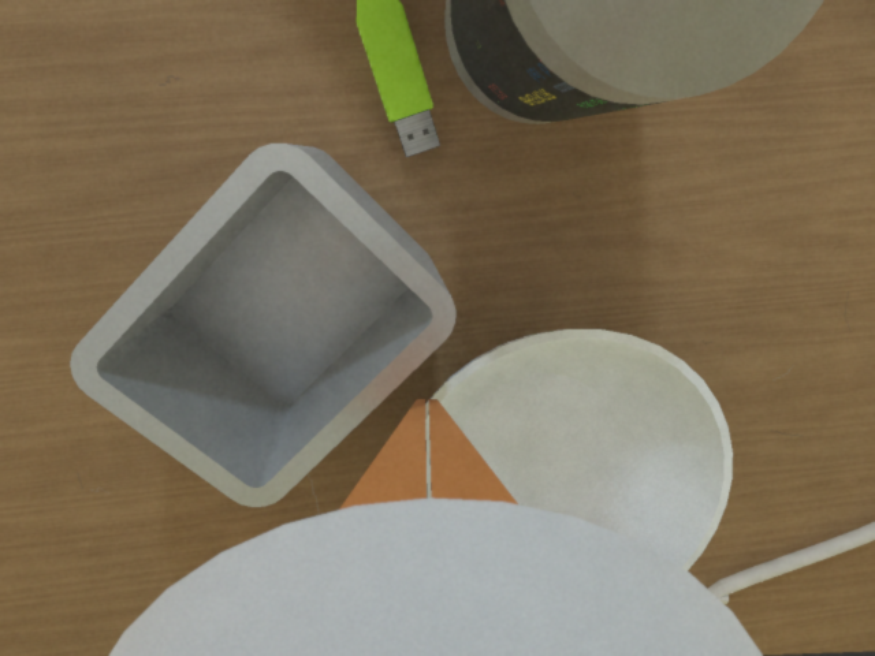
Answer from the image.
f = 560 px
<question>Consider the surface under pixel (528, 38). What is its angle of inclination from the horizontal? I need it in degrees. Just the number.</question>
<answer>89</answer>
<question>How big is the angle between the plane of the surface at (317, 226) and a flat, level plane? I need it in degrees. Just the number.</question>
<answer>0</answer>
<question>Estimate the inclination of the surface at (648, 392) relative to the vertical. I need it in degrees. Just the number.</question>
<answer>39</answer>
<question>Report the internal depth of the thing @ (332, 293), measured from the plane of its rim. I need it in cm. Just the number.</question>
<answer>5.5</answer>
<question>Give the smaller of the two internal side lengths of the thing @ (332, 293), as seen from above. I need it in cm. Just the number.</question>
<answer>5.3</answer>
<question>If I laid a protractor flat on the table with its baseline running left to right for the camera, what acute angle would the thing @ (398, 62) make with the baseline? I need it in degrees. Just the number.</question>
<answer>72</answer>
